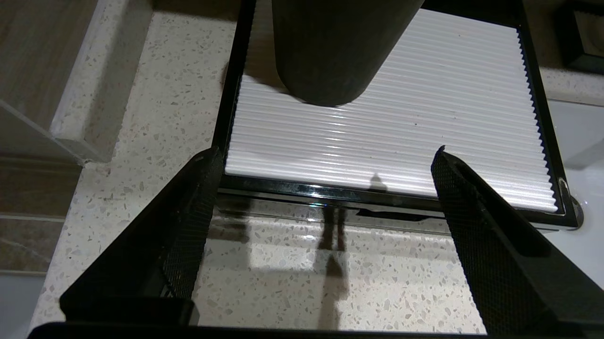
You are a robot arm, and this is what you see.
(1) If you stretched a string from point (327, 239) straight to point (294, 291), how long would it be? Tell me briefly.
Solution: Straight line: 4.3 cm.
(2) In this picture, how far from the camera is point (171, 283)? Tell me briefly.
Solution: 7.9 cm or so.
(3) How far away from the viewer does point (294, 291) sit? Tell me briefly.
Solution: It's 21.0 cm away.
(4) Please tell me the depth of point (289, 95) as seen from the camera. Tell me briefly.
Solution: I'd say 18.1 cm.
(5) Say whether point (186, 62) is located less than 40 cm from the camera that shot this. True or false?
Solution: true
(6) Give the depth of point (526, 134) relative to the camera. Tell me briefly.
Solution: Estimated at 20.2 cm.
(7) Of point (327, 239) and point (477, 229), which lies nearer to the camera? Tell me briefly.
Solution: Looks like point (477, 229).
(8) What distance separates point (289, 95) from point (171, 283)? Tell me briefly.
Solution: Just about 12.9 cm.
